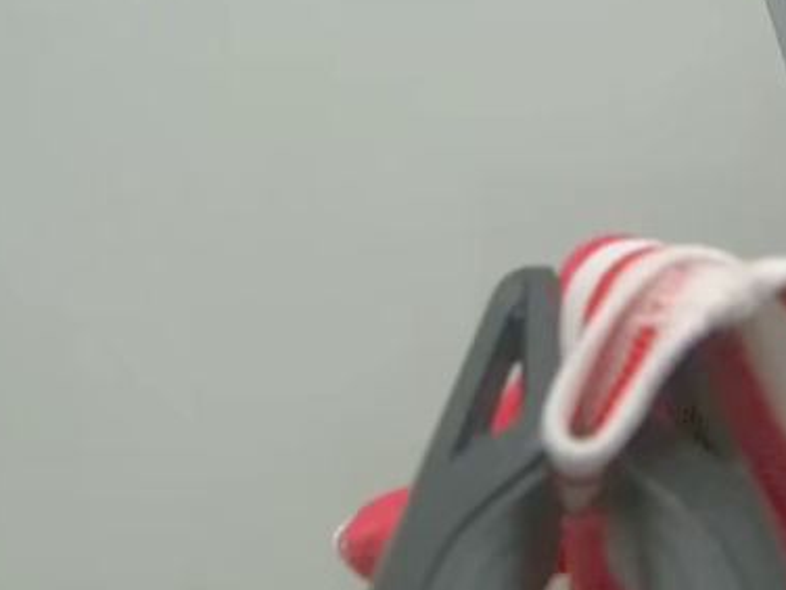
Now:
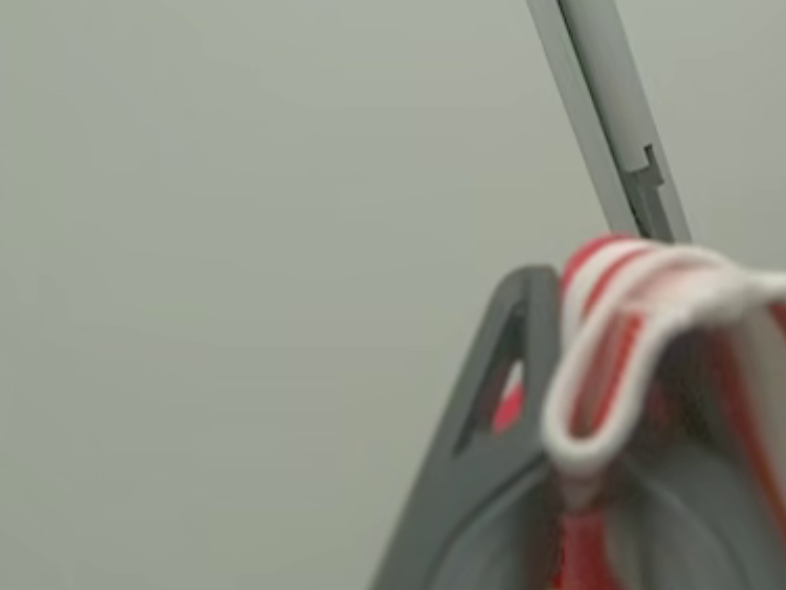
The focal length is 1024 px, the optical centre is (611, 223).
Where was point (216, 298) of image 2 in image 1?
[370, 73]
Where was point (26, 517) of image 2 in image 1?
[195, 285]
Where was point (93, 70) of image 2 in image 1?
out of view
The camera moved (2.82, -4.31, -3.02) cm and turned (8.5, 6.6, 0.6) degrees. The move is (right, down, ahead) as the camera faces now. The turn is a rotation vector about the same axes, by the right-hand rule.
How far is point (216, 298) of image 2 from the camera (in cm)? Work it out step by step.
In image 1: (370, 73)
Lens distortion: small
With the camera's turn undone = (370, 73) rotated by (-8.5, -6.6, -0.6) degrees = (244, 227)
Shift in y = 227 - 298 = -71 px
Pixels from centre = 227 - 223 = 4 px
Depth = (focal length · move down - pixels from centre · move ahead) / shift = (1024 · (-4.31) - 4 · (-3.02)) / (-71) = (-4413.44 - (-12.08)) / (-71) = -4401.36 / (-71) = 62.0 cm
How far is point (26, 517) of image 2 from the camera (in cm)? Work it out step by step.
In image 1: (195, 285)
Lens distortion: too large to triangulate
Estimated depth ≈ 54.8 cm
